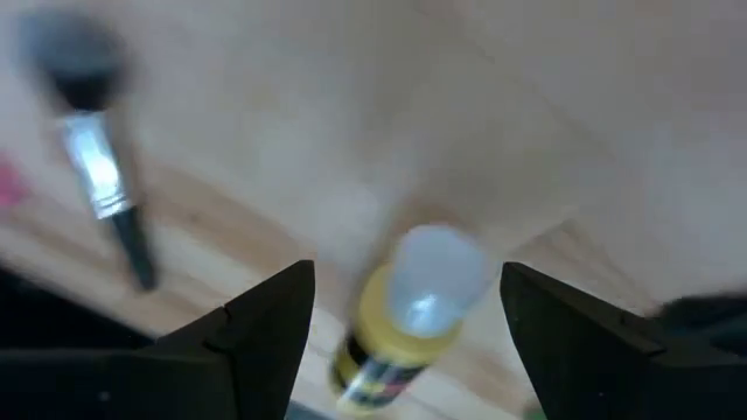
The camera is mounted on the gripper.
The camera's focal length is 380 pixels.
Input: In the end effector's frame, what displacement reaches the bottle?
Output: Right 0.002 m; down 0.001 m; back 0.006 m
